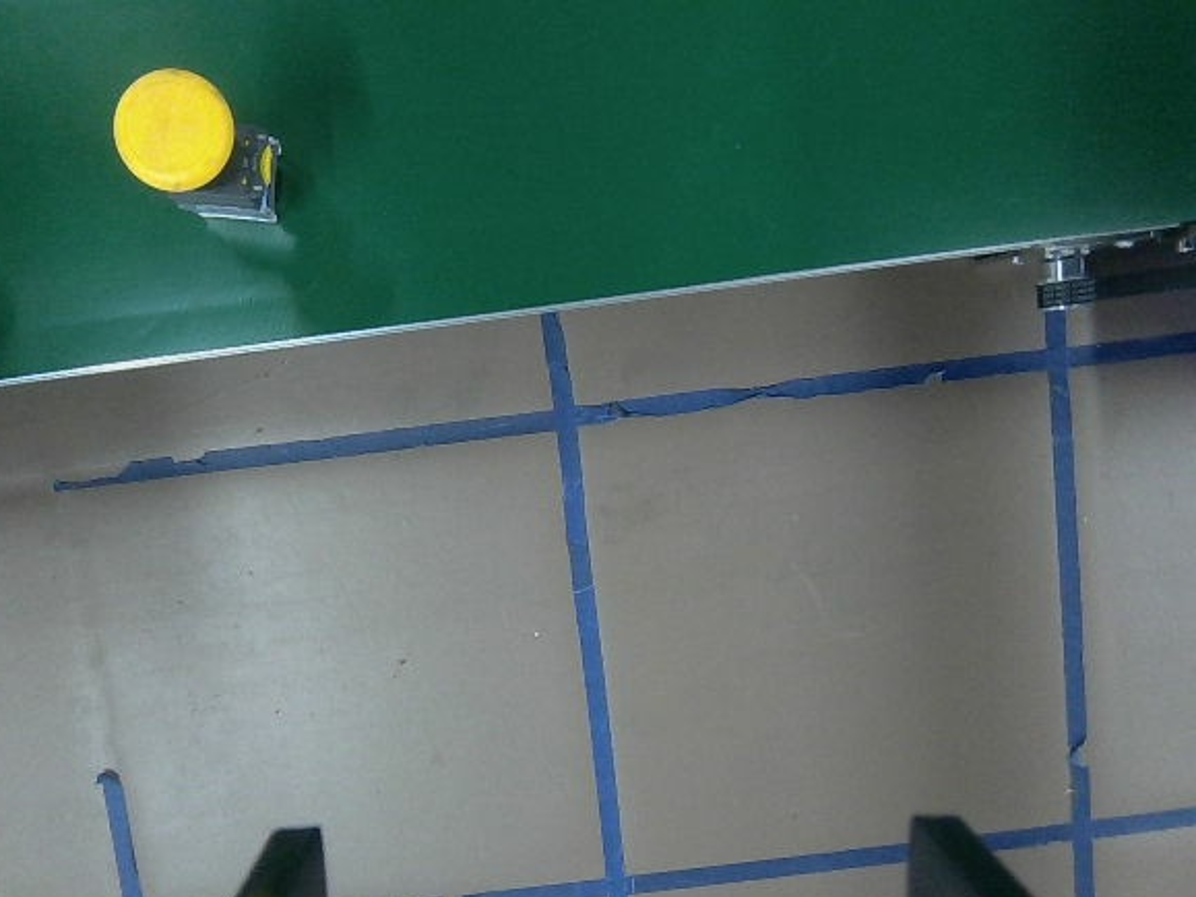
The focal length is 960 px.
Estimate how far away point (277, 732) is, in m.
0.478
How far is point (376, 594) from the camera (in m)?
0.470
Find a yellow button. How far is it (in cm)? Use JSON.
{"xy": [174, 133], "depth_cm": 32.4}
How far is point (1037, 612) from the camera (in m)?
0.473
